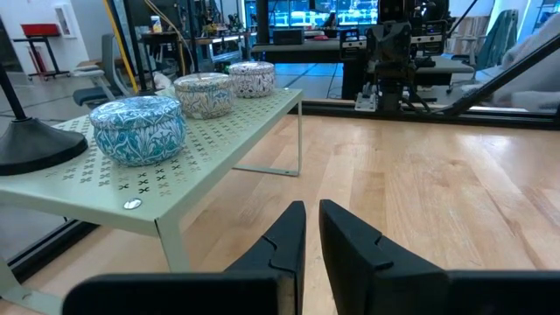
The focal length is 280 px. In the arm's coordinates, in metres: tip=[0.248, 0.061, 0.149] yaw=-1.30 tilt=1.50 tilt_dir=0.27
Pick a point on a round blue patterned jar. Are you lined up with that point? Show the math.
Round blue patterned jar: at (138, 123)
Going straight down, the gripper lands: below the image
Error right in the image ≈ -0.102 m
Error up in the image ≈ 0.083 m
Image right, in the arm's axes = (cos(yaw), sin(yaw)) = (cos(-1.30), sin(-1.30)) = (0.267, -0.964)
Image up, in the arm's axes = (-sin(yaw), cos(yaw)) = (0.964, 0.267)
Move = error right × image right + error up × image up = -0.102 × (0.267, -0.964) + 0.083 × (0.964, 0.267) = (0.053, 0.120) m
Goal = tip + move = (0.248, 0.061) + (0.053, 0.120) = (0.301, 0.181) m
Length of the move = √(0.053² + 0.120²) = 0.131 m
Lined up (within 0.02 m)? 0.131 ≥ 0.02, so no
